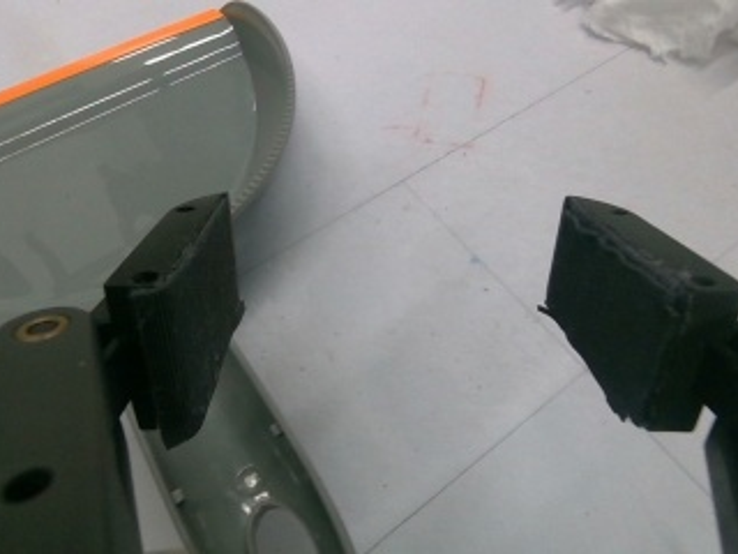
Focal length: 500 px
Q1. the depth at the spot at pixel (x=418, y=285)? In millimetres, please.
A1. Estimated at 171 millimetres.

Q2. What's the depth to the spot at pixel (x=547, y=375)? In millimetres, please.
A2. The depth is 155 millimetres.

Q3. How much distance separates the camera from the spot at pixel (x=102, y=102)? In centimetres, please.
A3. 21.2 centimetres from the camera.

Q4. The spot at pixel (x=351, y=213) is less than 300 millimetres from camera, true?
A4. Yes.

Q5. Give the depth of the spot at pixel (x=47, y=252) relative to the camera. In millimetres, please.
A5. Estimated at 177 millimetres.

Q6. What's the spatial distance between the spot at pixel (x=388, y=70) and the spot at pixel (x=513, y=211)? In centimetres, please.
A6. approx 9.0 centimetres

